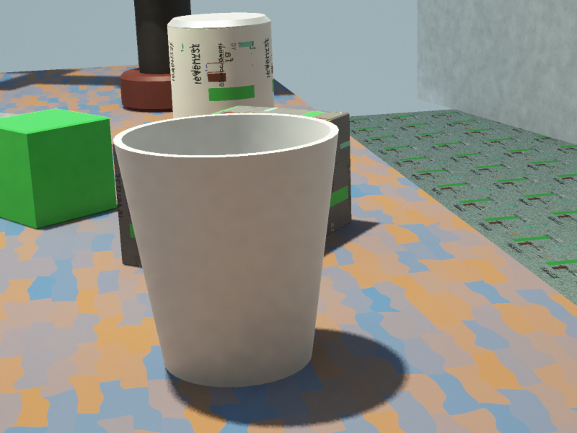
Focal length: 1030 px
camera range to the cup at (231, 239):
373 millimeters
real distance the cube at (55, 167) to the cup at (231, 239):
280 millimeters
farther from camera (the point at (245, 65) vs the point at (458, 267)):
the point at (245, 65)
camera-to-cube at (55, 167) distance:
624 millimeters
